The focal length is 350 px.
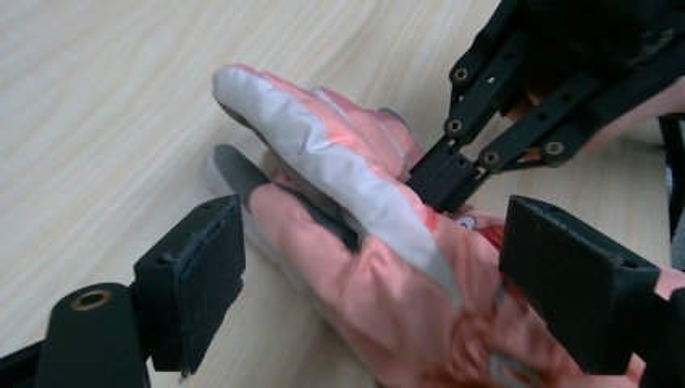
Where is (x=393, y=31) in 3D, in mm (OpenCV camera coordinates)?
(42, -134, 287)

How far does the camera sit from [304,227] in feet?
0.405

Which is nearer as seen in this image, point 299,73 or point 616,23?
point 616,23

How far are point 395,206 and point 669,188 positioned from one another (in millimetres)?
277

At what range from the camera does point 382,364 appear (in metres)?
0.121

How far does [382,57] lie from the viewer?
27.0 centimetres

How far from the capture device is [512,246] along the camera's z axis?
9.2 cm

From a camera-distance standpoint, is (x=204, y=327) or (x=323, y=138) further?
(x=323, y=138)

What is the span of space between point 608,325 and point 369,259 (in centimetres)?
5.8

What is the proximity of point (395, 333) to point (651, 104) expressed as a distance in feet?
0.393

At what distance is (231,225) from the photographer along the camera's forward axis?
0.295 ft

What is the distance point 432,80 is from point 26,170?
25.8 centimetres

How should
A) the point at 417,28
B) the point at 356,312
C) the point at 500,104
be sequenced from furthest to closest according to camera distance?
the point at 417,28, the point at 500,104, the point at 356,312

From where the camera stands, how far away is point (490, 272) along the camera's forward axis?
0.317 feet

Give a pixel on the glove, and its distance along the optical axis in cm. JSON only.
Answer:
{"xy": [362, 243], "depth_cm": 10.8}

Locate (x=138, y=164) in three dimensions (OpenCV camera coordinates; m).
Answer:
(-0.112, -0.017, 0.190)

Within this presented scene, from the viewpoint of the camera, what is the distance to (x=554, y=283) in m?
0.077

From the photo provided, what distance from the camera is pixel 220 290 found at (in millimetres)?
84
